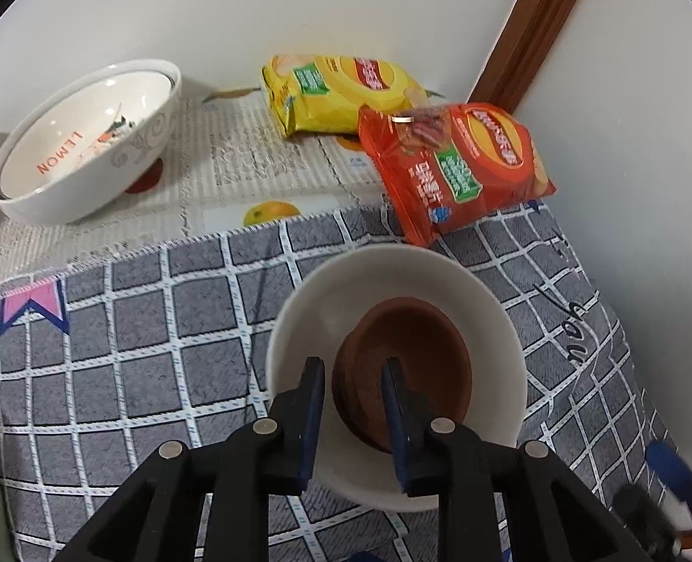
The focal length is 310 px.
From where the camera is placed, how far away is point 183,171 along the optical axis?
22.4cm

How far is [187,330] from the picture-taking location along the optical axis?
0.533 ft

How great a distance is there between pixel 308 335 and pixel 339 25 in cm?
35.2

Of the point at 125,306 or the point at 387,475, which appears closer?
the point at 387,475

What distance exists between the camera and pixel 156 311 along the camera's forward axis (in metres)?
0.163

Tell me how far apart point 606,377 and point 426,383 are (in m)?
0.214

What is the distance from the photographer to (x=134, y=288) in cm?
16.4

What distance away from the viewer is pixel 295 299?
0.421 feet

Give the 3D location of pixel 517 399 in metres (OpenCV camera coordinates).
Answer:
(0.083, 0.057, 0.128)

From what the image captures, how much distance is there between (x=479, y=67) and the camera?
38.1 cm

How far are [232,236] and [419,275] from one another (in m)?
0.119

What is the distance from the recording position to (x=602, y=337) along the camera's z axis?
0.671ft

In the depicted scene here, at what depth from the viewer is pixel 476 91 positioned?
0.418 metres

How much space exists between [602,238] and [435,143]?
0.332 meters

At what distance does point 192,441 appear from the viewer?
0.137m

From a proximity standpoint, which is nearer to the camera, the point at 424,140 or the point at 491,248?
the point at 424,140

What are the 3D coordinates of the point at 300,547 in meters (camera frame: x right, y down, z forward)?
(-0.023, 0.128, 0.109)

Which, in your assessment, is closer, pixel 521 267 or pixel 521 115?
pixel 521 267

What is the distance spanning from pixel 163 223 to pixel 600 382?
378 millimetres

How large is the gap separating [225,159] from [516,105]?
449 mm

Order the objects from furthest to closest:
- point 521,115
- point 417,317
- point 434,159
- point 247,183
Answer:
point 521,115, point 247,183, point 434,159, point 417,317

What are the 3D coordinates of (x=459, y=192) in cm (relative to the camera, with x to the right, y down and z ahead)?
(7.9, -6.2, 20.3)

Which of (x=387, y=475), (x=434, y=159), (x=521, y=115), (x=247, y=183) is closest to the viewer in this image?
(x=387, y=475)
